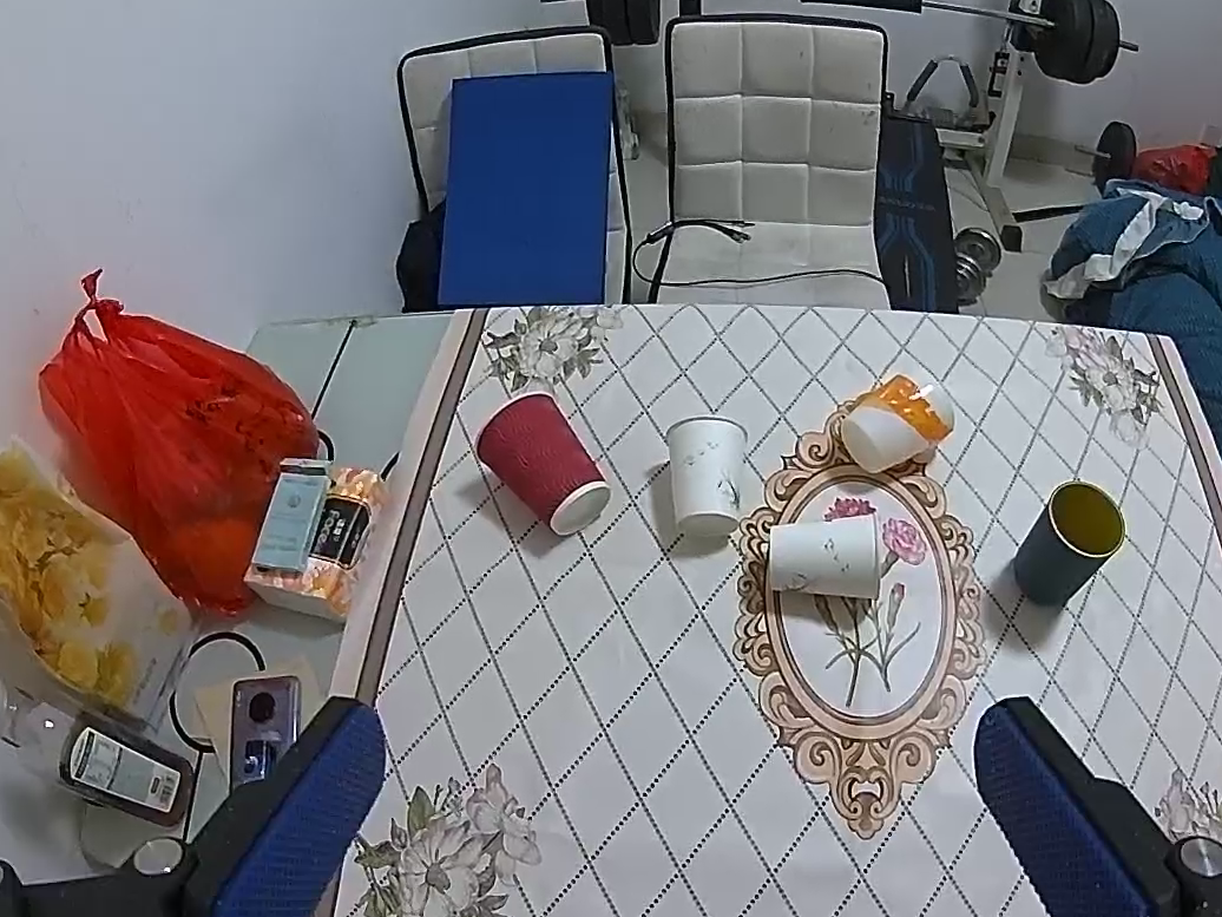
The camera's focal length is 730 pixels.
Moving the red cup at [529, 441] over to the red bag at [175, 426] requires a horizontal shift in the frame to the left.
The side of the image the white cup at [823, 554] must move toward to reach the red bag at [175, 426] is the left.
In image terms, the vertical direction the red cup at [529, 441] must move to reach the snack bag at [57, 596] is down.
